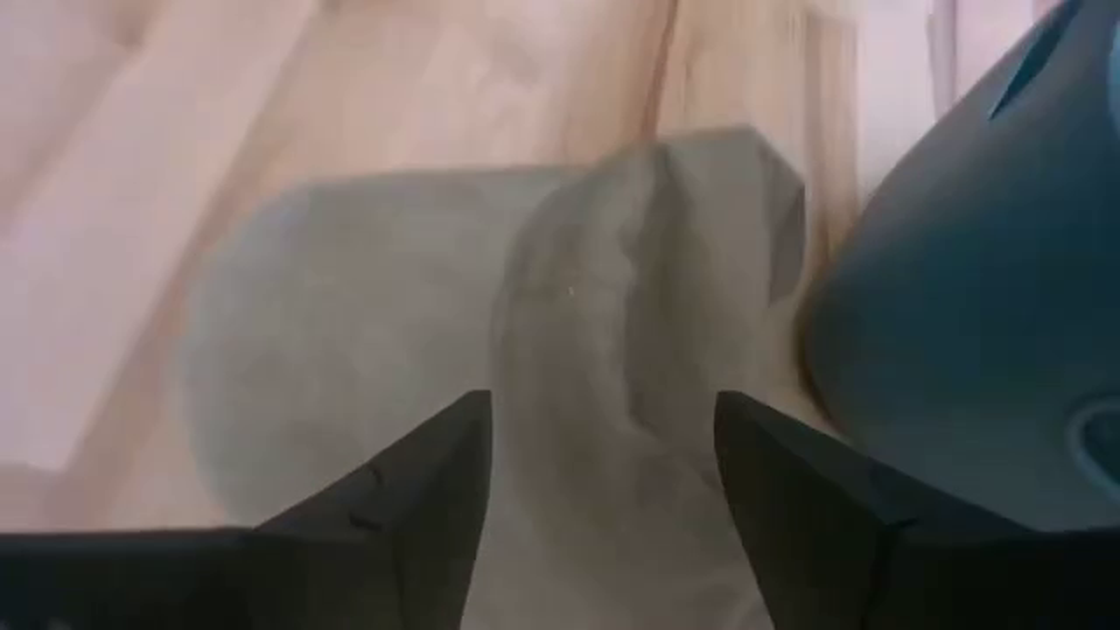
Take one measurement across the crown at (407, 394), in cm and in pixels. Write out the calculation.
Real size ≈ 19.0 cm
Edge pixels: (182, 405), (795, 376)
Size in pixels = sqrt((795 - 182)^2 + (405 - 376)^2) = 614 px
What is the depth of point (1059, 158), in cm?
11.2
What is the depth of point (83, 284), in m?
0.164
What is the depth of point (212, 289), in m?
0.136
